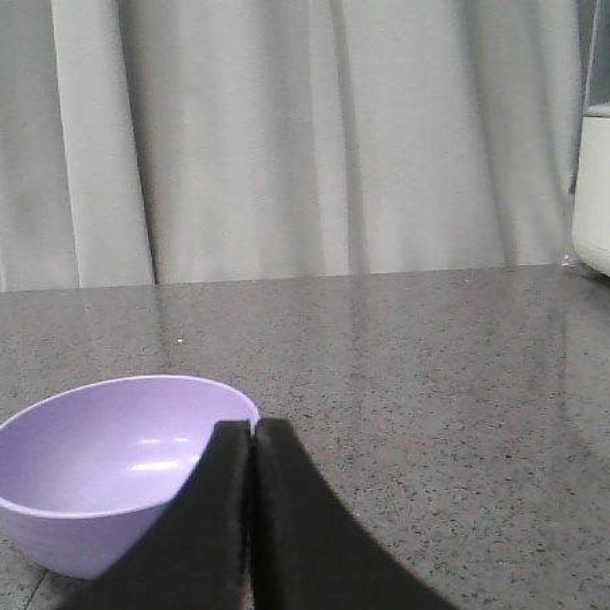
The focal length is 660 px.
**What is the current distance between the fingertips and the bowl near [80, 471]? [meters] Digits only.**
0.263

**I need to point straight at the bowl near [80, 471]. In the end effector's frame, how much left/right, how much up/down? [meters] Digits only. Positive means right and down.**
(-0.090, 0.143)

